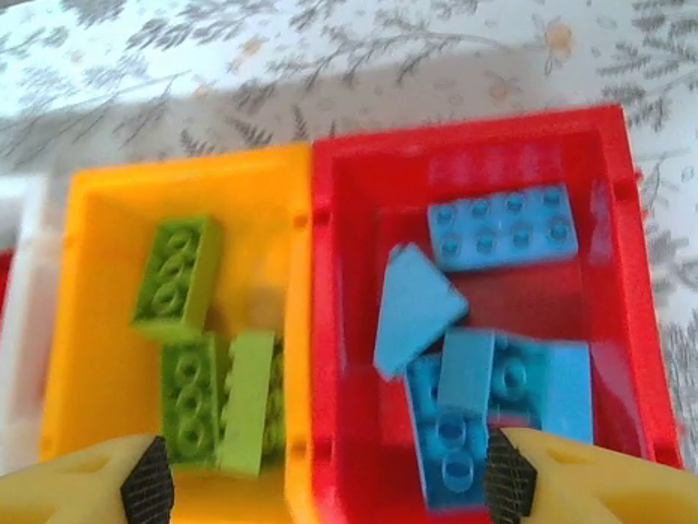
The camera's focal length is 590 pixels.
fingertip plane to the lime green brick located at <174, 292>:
18.9 cm
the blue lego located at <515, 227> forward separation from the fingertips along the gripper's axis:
17.4 cm
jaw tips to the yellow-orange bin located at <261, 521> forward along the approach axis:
10.5 cm
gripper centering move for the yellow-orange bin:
left by 2.6 cm; down by 14.5 cm
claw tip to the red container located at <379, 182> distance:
18.3 cm
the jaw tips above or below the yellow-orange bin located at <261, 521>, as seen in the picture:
above
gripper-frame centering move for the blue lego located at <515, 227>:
right by 8.9 cm; down by 3.8 cm
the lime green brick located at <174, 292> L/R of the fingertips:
left
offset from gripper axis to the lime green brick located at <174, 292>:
left by 7.4 cm; down by 8.0 cm
